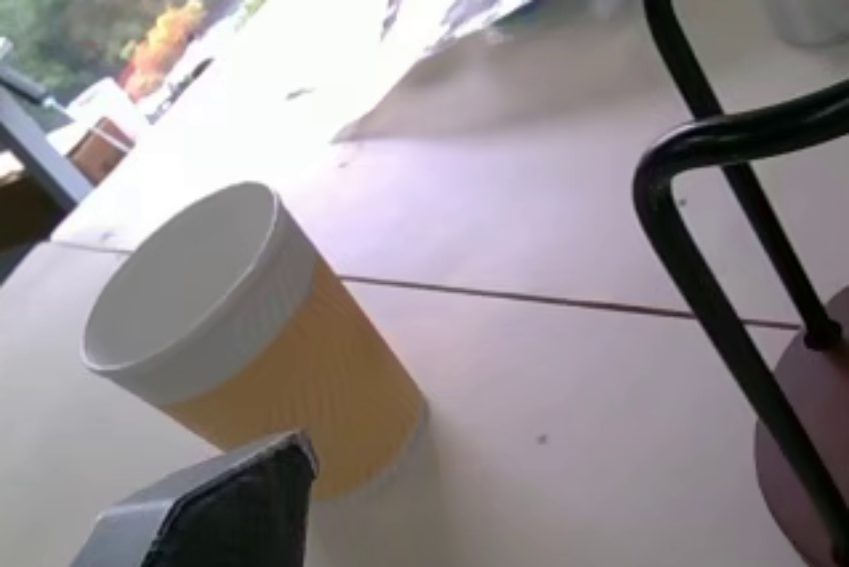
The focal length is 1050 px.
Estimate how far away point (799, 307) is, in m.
0.25
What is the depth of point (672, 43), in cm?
22.0
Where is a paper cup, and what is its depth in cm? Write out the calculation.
Position in the image: (227, 326)
Opposite edges: (177, 420), (347, 295)
Size in pixels = sqrt((347 - 177)**2 + (420 - 295)**2) = 211 px
Physical size ~ 6.1 cm
Distance from the camera = focal length * physical size / size in pixels = 1050 * 6.1 / 211 = 30.4 cm
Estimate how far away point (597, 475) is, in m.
0.27
